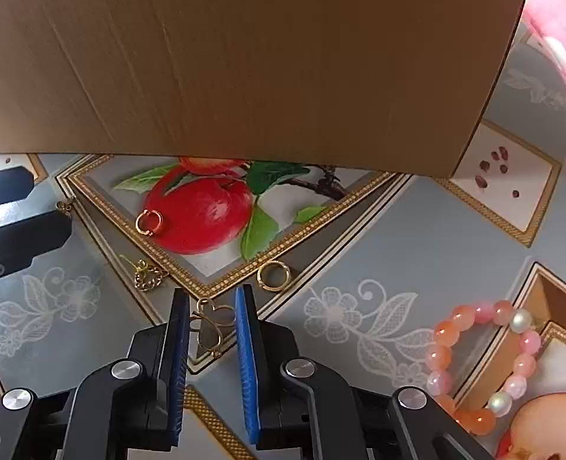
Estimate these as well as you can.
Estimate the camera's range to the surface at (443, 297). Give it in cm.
13.5 cm
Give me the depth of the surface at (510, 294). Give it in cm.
13.2 cm
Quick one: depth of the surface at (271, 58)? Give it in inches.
4.7 in
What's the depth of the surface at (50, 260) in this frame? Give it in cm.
14.2 cm
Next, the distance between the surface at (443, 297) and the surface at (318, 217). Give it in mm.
63 mm
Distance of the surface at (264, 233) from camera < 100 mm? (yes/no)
No
